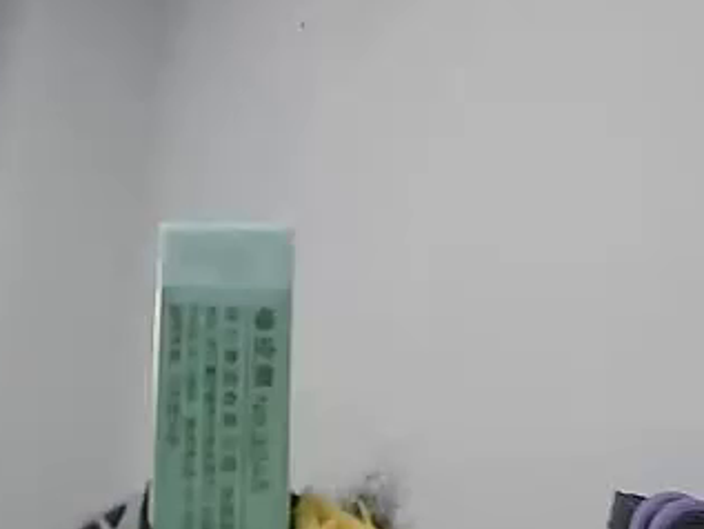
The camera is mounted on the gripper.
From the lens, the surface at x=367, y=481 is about 1.32 meters away.
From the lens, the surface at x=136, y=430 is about 1.95 meters away.
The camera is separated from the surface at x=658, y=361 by 1.00 meters.
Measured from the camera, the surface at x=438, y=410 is 1.23 meters away.
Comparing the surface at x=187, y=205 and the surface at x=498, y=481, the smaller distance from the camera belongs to the surface at x=498, y=481.
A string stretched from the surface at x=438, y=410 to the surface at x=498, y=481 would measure 0.13 meters.
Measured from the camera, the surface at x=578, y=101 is 1.14 meters away.
